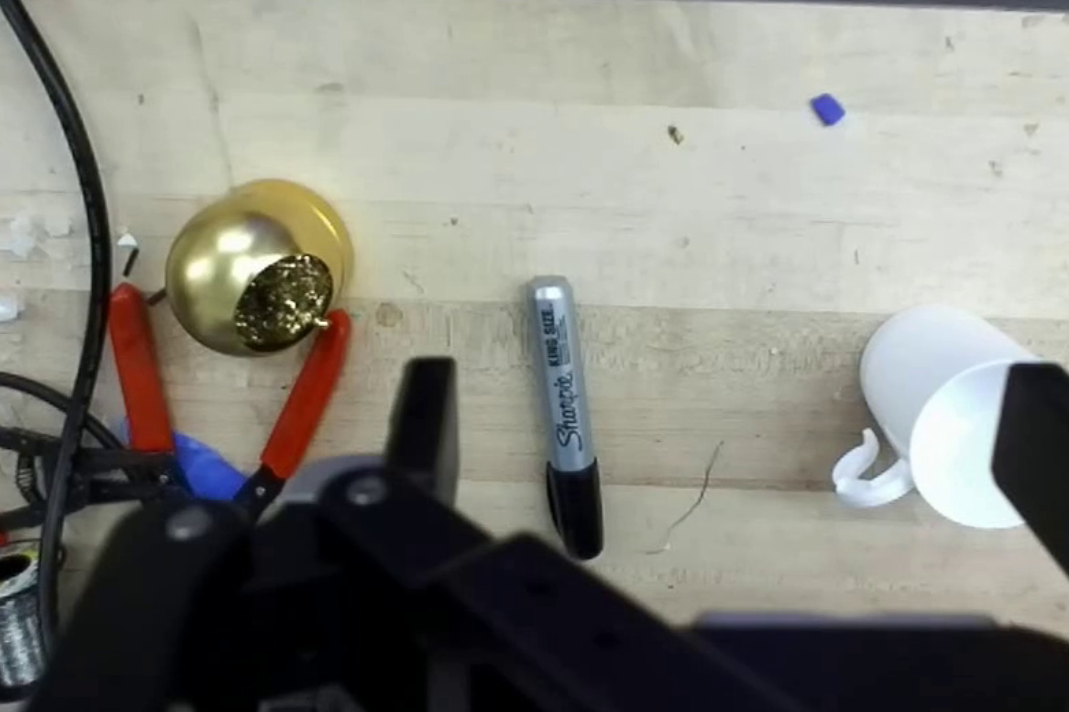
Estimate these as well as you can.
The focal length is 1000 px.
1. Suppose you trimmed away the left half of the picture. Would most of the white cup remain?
Yes
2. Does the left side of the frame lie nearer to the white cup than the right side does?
No
